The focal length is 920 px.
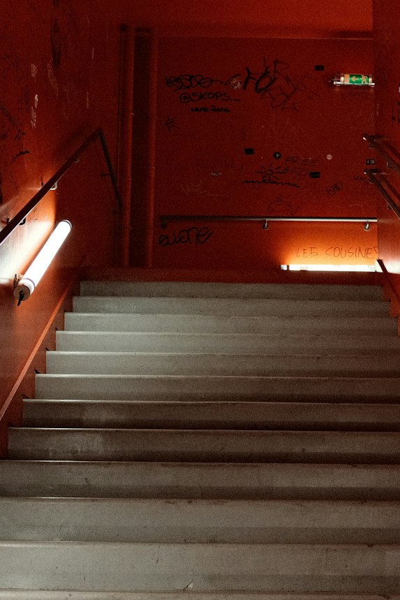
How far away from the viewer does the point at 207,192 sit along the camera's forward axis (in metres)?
8.16

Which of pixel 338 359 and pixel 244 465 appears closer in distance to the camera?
pixel 244 465

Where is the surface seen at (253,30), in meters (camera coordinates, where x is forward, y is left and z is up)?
(8.12, -0.46, 2.32)

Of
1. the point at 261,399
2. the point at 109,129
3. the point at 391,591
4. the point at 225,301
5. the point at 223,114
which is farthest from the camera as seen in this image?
the point at 223,114

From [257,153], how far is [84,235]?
285 cm

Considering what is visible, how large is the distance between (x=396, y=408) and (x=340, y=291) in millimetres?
1386

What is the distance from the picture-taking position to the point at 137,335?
4713mm

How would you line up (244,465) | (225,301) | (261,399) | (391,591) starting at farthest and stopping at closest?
1. (225,301)
2. (261,399)
3. (244,465)
4. (391,591)

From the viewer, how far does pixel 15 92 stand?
4.10 meters

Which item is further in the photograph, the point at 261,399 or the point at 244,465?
the point at 261,399

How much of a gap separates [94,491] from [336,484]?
955 mm

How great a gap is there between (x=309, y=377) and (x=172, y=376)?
65cm

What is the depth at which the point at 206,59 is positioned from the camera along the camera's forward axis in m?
8.26

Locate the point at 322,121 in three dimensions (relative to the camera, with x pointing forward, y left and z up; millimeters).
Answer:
(8150, -1074, 1563)

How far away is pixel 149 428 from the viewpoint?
4027 millimetres

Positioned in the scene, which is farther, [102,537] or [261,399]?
[261,399]

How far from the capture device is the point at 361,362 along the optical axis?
4.51 metres

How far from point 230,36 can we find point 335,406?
16.5 feet

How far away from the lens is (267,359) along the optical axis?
4507mm

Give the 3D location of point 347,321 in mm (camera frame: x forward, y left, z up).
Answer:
(4887, -790, -115)

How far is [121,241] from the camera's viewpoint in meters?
7.73

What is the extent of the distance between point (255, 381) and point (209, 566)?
1278mm

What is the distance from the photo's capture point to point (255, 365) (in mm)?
4504
